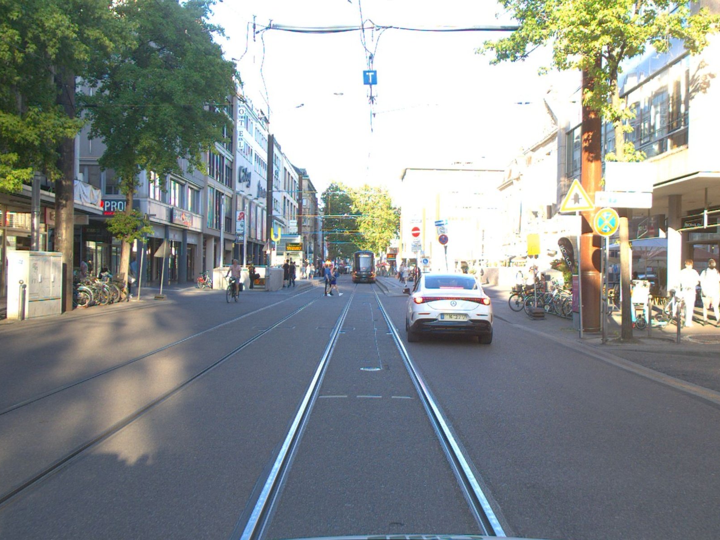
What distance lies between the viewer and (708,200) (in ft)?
83.2

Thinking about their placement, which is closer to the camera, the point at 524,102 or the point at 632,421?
the point at 632,421

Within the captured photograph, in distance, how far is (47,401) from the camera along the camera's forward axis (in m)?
8.61

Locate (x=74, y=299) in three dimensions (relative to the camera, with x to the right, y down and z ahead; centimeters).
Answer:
(-895, 89, 2313)

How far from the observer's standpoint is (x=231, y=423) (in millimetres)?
7238

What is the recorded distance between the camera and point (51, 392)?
921cm

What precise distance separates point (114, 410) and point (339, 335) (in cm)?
956

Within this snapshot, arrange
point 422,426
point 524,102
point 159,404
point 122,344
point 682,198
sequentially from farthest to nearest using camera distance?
1. point 682,198
2. point 524,102
3. point 122,344
4. point 159,404
5. point 422,426

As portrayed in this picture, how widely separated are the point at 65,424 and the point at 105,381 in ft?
9.57

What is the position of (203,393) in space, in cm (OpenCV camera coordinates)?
(-192, 145, 904)

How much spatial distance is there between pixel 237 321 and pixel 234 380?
11.1m

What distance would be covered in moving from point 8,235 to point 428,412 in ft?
81.6

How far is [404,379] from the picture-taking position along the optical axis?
1048 cm

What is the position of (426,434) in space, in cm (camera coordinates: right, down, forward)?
(63, 148, 683)

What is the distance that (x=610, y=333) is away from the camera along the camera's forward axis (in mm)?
18255

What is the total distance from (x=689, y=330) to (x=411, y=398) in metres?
12.3

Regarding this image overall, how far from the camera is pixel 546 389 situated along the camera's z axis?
31.3ft

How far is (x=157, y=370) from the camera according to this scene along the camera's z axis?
11179 mm

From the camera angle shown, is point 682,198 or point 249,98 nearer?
point 249,98

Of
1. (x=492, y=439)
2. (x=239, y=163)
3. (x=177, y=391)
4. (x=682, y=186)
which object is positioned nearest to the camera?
(x=492, y=439)

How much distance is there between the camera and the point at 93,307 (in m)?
24.1

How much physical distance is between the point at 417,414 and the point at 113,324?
12602 mm

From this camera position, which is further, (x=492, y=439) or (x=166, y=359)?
(x=166, y=359)
